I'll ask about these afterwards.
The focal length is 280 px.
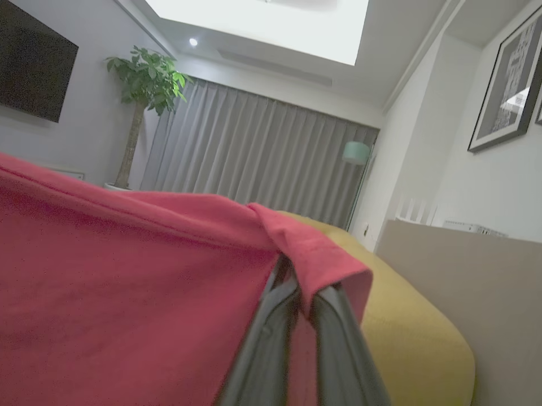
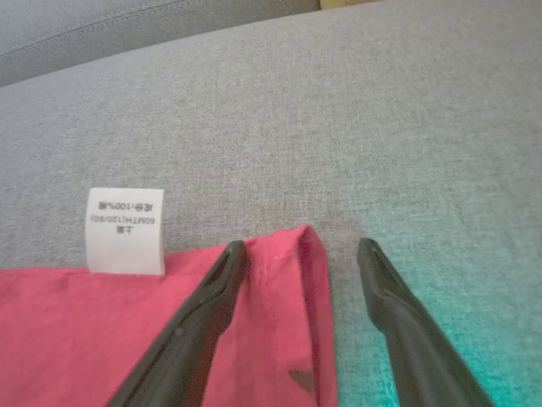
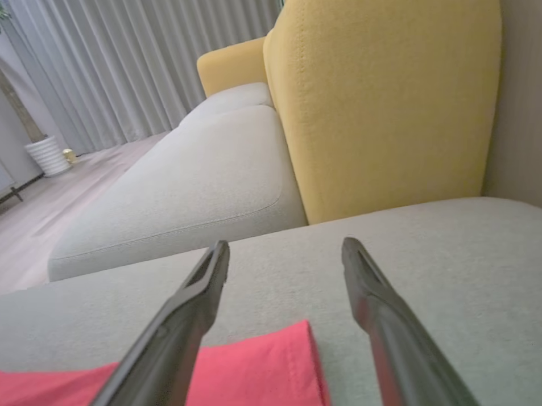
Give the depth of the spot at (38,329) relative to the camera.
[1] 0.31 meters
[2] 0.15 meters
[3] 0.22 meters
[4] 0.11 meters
1
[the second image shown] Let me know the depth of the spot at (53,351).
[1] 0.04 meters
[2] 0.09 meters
2
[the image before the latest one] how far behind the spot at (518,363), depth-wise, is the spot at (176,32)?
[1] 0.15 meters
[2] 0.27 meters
2
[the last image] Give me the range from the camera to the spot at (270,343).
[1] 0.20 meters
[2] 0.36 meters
1
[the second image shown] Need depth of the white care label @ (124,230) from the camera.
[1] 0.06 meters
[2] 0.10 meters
2
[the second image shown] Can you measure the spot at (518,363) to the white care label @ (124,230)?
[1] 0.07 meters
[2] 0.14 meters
2
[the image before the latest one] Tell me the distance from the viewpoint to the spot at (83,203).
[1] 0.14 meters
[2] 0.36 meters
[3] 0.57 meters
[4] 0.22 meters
1
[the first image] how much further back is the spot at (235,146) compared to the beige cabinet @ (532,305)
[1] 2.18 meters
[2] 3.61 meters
2
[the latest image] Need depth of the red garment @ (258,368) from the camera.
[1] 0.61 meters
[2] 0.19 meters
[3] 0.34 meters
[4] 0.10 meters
2
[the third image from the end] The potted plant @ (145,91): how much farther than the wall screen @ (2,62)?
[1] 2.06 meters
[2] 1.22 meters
2
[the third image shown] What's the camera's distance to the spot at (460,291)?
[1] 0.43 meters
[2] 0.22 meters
2
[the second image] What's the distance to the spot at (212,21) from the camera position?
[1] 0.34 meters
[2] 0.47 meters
1
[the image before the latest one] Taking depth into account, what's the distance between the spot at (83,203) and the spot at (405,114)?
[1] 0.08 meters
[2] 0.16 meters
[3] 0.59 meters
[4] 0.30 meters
2
